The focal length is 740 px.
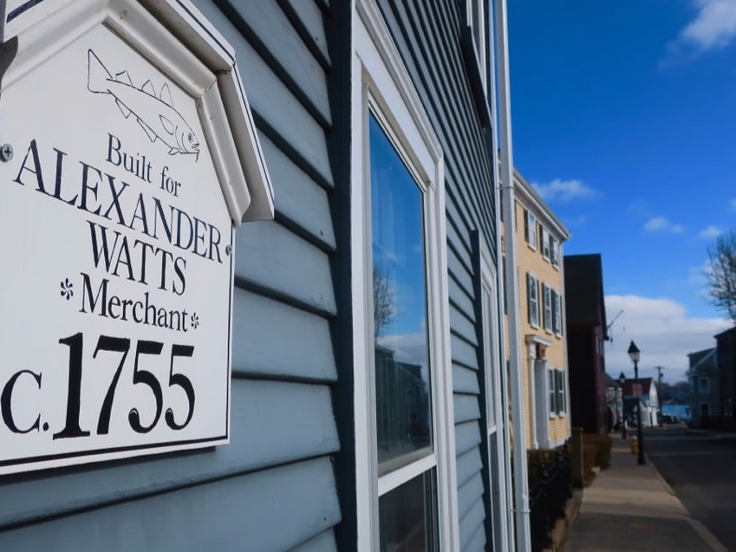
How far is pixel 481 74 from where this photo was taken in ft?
21.7

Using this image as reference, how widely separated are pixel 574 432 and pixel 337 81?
2069 centimetres

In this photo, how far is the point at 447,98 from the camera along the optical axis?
4.51 m

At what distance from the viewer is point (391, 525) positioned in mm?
2566

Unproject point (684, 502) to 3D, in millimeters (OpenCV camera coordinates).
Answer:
(7071, 5056, 16412)

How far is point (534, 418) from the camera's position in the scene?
2344 cm

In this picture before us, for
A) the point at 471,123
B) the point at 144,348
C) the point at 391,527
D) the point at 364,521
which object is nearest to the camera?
the point at 144,348

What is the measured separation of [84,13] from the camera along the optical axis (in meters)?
0.97

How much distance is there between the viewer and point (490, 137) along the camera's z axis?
757 cm

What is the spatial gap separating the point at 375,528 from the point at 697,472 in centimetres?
2418

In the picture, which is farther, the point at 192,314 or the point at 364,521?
the point at 364,521

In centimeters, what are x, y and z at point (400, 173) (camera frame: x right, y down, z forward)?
(13, -42, 305)

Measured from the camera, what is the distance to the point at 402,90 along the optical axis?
2.87m

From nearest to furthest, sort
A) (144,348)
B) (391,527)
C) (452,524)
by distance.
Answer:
(144,348) < (391,527) < (452,524)

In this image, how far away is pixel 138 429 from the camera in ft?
3.42

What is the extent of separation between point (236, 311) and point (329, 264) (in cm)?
57

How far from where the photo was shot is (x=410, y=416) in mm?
2894

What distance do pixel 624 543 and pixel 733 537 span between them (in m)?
2.77

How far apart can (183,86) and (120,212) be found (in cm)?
30

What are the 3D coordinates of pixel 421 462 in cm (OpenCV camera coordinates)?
(22, 76, 299)

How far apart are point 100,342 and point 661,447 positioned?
1582 inches

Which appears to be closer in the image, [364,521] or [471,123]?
[364,521]

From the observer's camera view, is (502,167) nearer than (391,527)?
No
